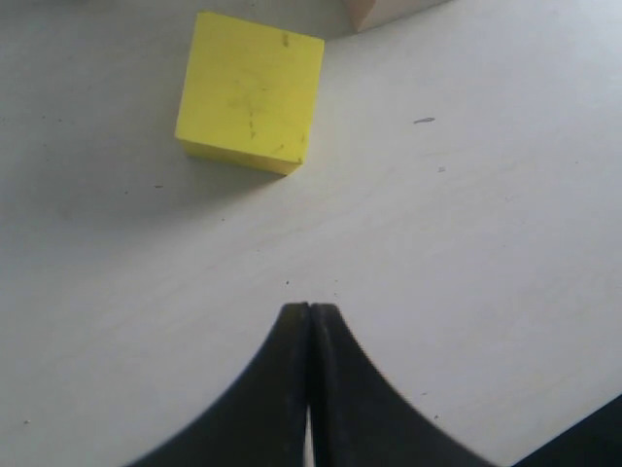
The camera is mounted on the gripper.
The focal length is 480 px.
The gripper is lined up with the yellow cube once it moves 29 millimetres to the left and 54 millimetres up.
Along the tool axis, the yellow cube sits beyond the tool tip by 133 millimetres.
